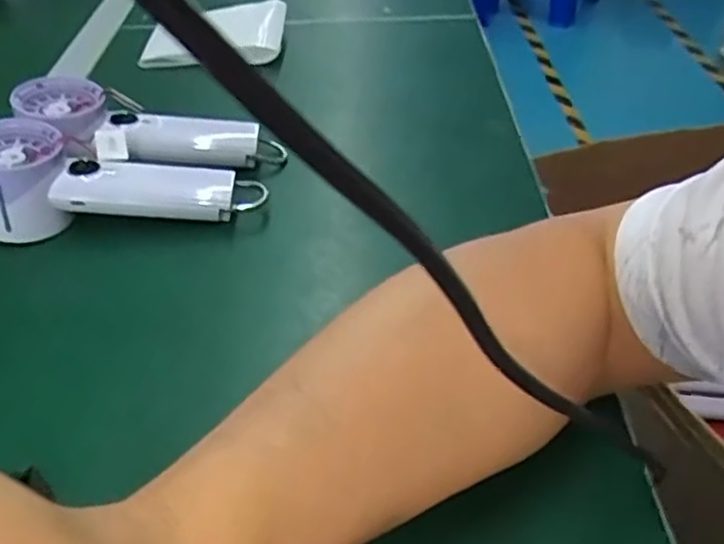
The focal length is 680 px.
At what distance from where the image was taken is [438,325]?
0.253 metres

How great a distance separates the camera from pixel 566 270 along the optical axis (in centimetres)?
28.4

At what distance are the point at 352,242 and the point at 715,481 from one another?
47.4 centimetres

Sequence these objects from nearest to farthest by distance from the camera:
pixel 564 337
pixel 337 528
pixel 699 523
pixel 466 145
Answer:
pixel 337 528 < pixel 564 337 < pixel 466 145 < pixel 699 523

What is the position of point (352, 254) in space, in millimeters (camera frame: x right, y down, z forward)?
(-6, -12, 455)

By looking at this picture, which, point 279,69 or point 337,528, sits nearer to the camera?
point 337,528

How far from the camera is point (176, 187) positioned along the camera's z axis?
1.547ft

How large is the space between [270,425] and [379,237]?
277 mm

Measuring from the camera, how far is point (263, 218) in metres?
0.491

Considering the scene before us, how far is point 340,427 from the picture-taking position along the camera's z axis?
21.3 cm

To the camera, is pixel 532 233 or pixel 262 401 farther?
pixel 532 233

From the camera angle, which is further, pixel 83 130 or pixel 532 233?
pixel 83 130

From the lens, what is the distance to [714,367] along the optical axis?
0.882ft

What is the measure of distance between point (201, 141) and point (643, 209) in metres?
0.339

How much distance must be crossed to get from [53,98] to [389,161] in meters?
0.284

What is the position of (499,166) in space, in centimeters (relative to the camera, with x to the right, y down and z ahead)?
(11.9, -9.1, 58.4)

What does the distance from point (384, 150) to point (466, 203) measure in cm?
8.9

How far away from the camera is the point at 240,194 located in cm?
48.1

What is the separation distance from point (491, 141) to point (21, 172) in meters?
0.356

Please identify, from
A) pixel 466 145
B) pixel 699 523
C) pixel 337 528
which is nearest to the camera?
pixel 337 528

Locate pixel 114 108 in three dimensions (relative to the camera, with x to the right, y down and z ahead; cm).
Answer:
(-18.9, -12.5, 52.0)

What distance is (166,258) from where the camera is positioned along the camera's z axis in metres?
0.486

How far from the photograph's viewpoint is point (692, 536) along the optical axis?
2.213 feet
